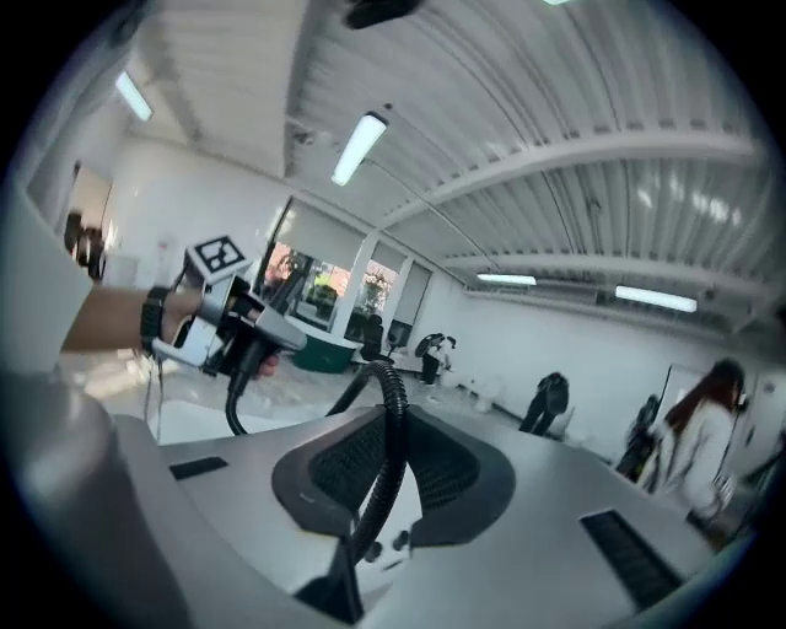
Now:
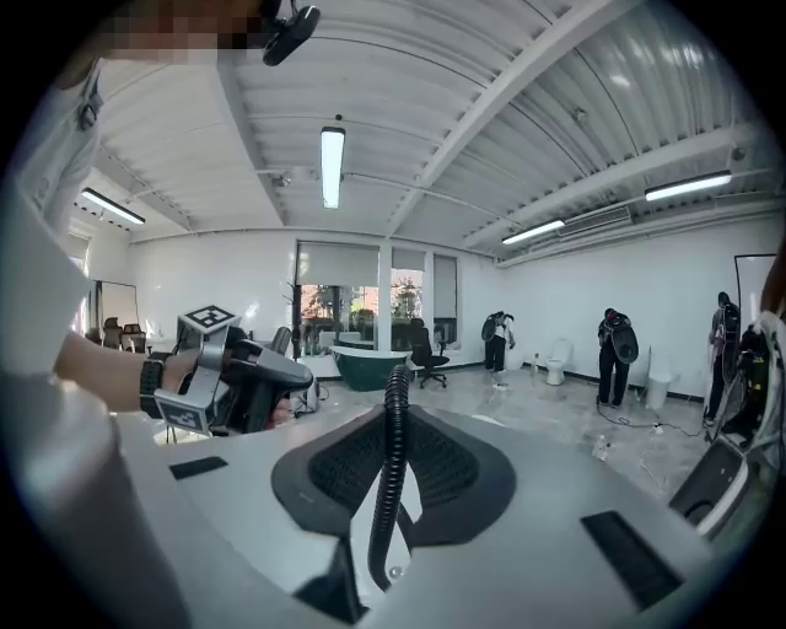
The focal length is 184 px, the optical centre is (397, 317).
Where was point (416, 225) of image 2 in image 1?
[409, 230]
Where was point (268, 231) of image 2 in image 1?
[266, 177]
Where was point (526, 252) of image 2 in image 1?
[494, 291]
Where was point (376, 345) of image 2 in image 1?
[330, 328]
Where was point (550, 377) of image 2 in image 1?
[478, 404]
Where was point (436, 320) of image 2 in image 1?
[394, 322]
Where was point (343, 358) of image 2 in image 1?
hidden
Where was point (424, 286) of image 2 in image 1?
[393, 287]
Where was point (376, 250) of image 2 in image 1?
[362, 236]
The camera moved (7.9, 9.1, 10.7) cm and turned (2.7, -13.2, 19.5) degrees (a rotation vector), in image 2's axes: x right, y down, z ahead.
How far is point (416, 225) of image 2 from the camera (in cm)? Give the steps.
In image 1: (409, 230)
Lens distortion: small
Without the rotation = (409, 230) rotated by (-2.7, 13.2, -19.5) degrees = (422, 232)
Shift in y = 232 − 225 = 7 px, too small to triangulate
Depth by eye ≈ 325.1 cm
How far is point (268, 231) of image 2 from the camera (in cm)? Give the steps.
In image 1: (266, 177)
Lens distortion: too large to triangulate
Depth by eye ≈ 276.6 cm
